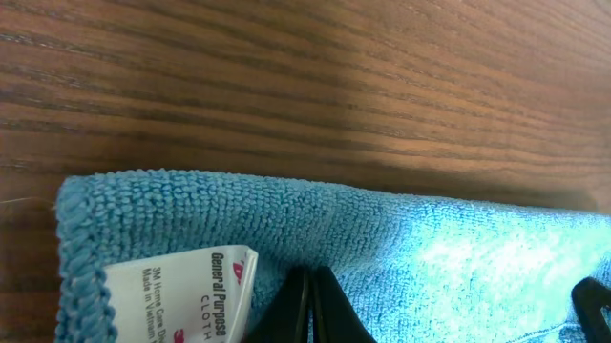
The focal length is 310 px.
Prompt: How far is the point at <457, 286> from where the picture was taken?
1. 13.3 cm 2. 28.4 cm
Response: 1

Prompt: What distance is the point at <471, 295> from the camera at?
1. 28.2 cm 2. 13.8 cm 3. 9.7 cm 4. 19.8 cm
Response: 2

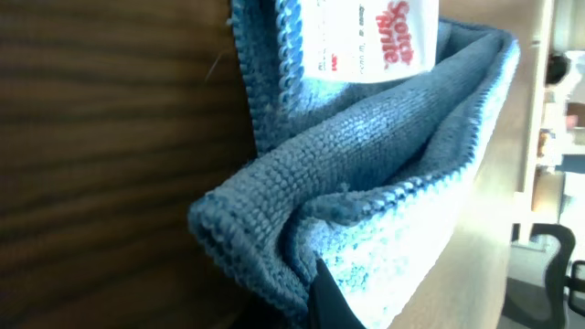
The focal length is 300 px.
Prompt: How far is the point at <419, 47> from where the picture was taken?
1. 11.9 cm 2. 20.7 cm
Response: 1

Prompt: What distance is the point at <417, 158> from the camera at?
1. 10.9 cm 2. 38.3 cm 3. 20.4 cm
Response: 1

